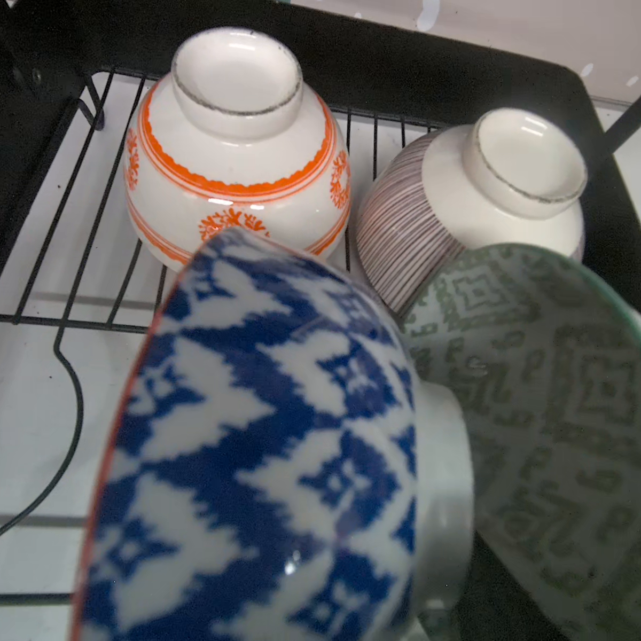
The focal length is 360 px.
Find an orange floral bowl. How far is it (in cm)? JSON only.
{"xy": [235, 156], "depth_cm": 13.6}
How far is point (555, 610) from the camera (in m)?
0.104
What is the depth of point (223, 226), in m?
0.142
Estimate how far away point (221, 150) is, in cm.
13.5
